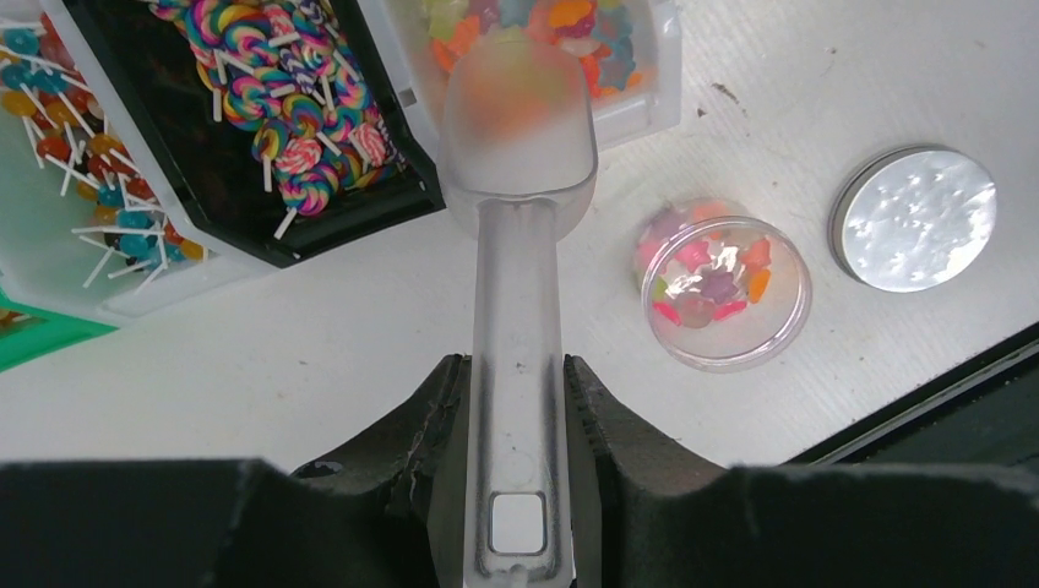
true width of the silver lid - 8.6 centimeters
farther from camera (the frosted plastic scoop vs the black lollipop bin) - the black lollipop bin
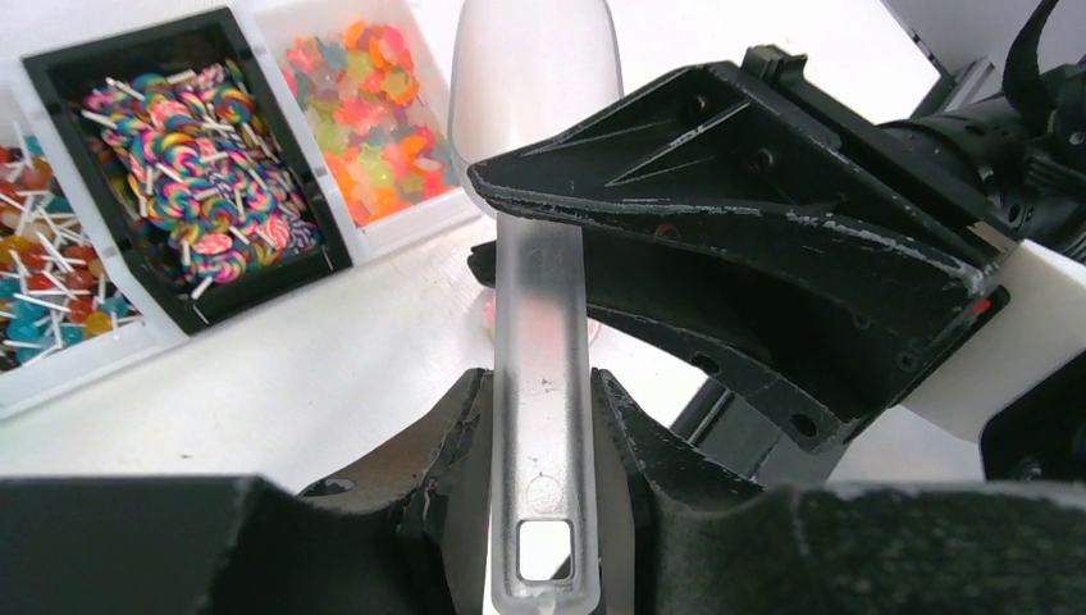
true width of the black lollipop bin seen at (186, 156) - 12.1 centimeters
